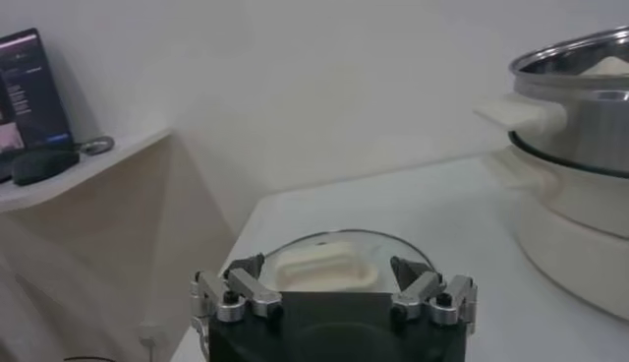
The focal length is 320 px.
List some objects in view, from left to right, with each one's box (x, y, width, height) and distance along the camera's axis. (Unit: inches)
- black computer mouse: [12, 150, 68, 36]; 19.6 in
- glass pot lid: [258, 229, 176, 64]; 15.0 in
- white electric steamer pot: [476, 27, 153, 293]; 10.2 in

